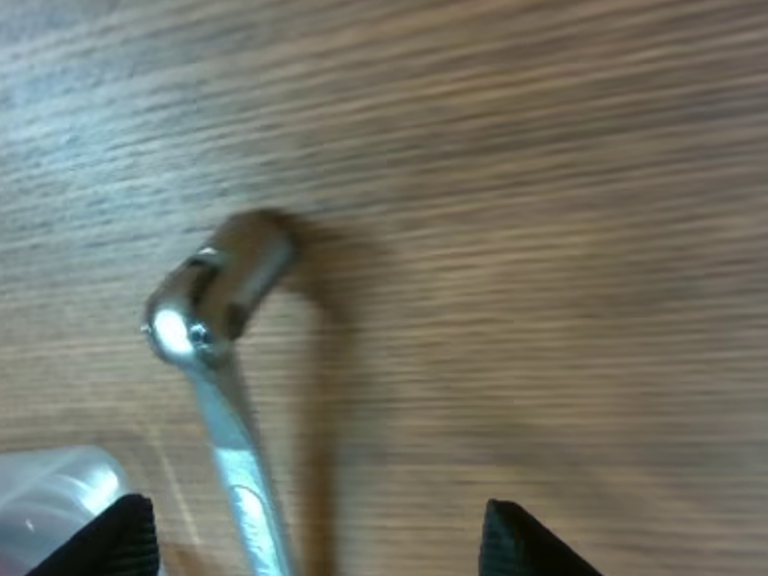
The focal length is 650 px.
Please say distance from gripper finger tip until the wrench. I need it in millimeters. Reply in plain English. The wrench sits 39 millimetres from the gripper's fingertips.
